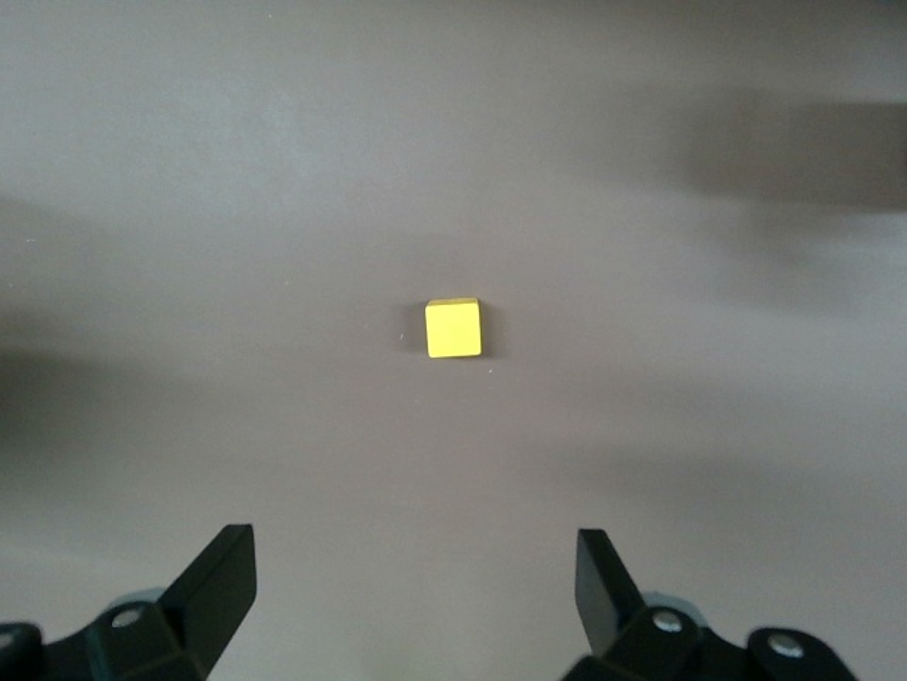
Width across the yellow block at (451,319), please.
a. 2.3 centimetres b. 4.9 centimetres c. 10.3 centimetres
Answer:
b. 4.9 centimetres
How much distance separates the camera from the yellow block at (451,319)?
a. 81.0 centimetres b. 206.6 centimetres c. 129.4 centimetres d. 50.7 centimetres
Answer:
d. 50.7 centimetres
